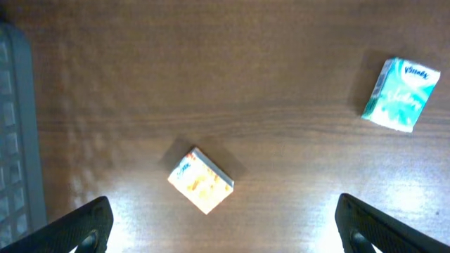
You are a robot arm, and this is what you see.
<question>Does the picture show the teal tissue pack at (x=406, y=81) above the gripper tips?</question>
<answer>yes</answer>
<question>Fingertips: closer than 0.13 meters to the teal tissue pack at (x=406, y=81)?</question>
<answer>no</answer>
